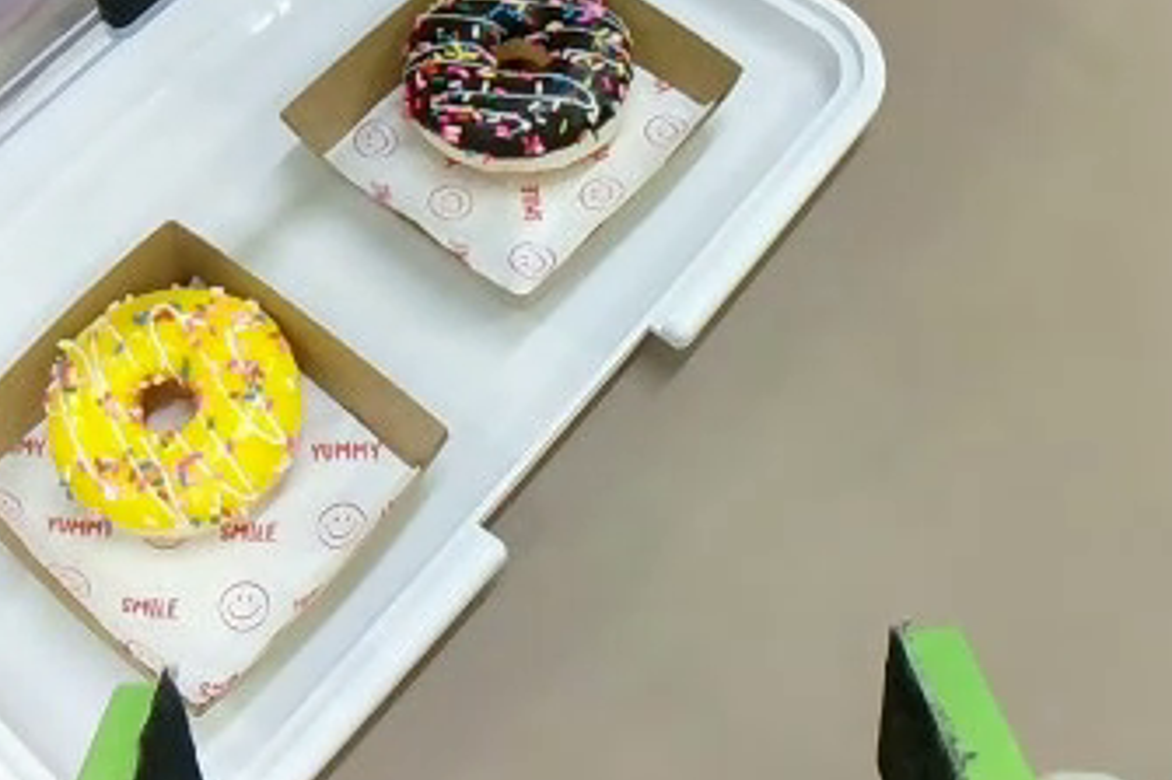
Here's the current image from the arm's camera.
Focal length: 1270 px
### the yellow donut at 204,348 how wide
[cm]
9.2 cm

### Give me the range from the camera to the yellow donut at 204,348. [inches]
17.4 in

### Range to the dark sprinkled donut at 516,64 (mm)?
497 mm

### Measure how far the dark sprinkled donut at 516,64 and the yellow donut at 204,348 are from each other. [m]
0.166 m

